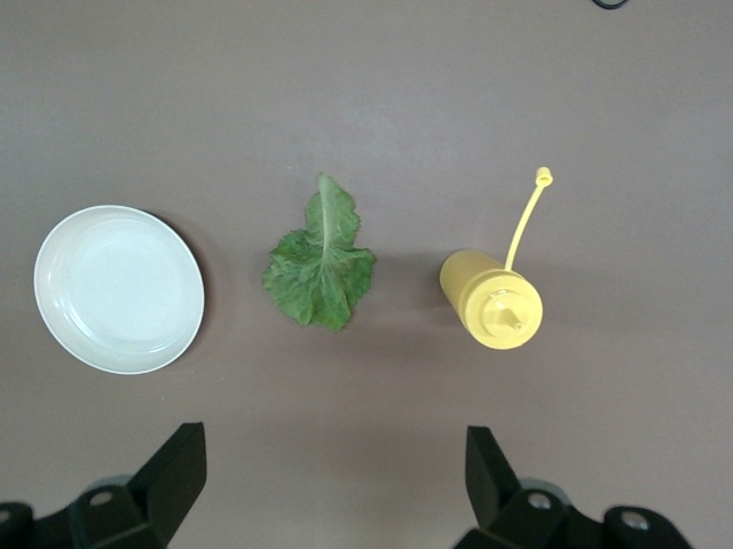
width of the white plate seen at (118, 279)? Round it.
20cm
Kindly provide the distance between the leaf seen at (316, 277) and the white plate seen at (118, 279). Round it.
24cm
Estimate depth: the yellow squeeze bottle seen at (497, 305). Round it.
34cm
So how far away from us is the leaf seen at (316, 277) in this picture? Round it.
50cm
